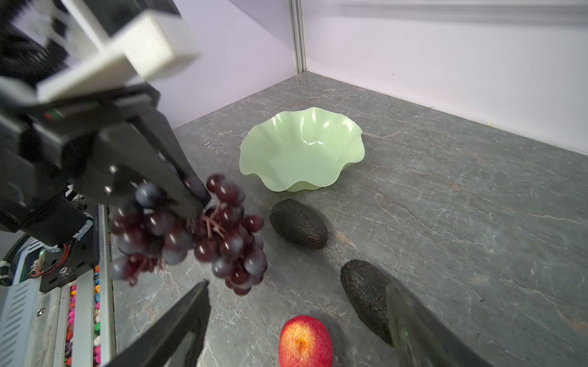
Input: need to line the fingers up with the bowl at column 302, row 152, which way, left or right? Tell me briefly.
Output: It's right for the bowl at column 302, row 152.
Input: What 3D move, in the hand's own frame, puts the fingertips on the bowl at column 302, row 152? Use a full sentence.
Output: Move 1.8 cm to the right, 6.9 cm down and 35.8 cm forward.
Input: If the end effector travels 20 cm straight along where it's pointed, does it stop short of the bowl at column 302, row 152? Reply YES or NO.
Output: YES.
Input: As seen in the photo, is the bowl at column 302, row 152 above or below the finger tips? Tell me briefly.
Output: The bowl at column 302, row 152 appears above the finger tips in the photo.
